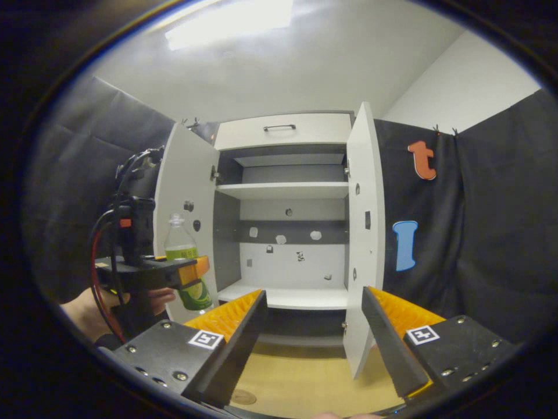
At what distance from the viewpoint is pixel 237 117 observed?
65.8cm

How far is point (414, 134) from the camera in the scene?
2.770 feet

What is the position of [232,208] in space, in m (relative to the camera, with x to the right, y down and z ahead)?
(-0.203, -0.008, 0.798)

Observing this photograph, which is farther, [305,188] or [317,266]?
[317,266]

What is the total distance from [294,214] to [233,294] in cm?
47.9

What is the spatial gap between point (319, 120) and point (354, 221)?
430 millimetres

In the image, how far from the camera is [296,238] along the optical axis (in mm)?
844

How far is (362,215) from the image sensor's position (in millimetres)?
387

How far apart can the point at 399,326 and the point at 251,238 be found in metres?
0.832

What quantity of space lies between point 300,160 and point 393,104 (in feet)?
6.570

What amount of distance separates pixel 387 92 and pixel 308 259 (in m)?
2.197

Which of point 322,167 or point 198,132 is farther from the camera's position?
point 198,132

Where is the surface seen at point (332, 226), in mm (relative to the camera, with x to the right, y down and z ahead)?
(242, 89, 821)

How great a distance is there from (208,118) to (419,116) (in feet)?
8.262

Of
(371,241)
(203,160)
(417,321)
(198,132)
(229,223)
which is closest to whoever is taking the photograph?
(417,321)

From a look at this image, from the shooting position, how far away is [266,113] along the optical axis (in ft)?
2.112

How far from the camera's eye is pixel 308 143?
59.5 centimetres

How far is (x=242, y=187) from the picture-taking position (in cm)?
62.3

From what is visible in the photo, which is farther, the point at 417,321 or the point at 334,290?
the point at 334,290

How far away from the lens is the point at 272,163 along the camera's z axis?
0.834 metres

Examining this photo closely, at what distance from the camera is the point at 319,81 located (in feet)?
4.917

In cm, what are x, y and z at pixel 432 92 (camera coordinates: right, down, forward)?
(132.1, -127.1, 93.5)

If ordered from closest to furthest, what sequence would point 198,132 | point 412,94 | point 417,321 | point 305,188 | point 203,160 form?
point 417,321, point 203,160, point 305,188, point 198,132, point 412,94
